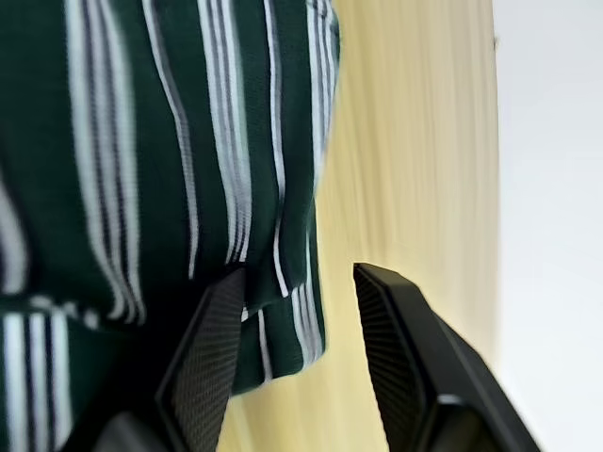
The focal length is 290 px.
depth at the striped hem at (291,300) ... 4 inches
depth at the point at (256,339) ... 4 inches
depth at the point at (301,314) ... 5 inches
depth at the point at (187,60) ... 3 inches
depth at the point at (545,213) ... 20 inches
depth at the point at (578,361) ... 21 inches
